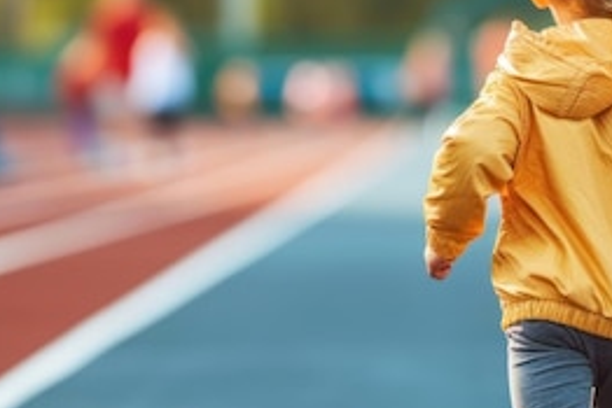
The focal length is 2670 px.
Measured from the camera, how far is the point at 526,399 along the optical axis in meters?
5.04

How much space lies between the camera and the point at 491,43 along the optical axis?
146ft

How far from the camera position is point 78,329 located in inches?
467

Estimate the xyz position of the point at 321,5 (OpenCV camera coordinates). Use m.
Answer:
(0.42, -5.52, 74.41)

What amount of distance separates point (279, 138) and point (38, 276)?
36.7m

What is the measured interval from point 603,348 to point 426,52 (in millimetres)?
59624

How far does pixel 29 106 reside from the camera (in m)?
65.7

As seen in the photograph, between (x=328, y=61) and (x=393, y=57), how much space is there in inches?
93.6

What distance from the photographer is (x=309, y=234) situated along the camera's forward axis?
63.9 ft

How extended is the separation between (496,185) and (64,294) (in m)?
9.06

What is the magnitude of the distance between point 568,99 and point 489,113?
0.16 metres

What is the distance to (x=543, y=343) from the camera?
16.4ft

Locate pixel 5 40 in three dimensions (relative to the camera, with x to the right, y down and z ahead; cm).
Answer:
(-832, -453, 7458)

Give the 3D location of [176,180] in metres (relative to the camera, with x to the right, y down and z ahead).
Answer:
(-1.41, -0.25, 29.22)

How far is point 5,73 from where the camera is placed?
65.4 metres

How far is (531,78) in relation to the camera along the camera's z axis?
4.94m

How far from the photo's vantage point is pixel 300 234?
1950 centimetres

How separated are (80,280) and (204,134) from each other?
4063 centimetres
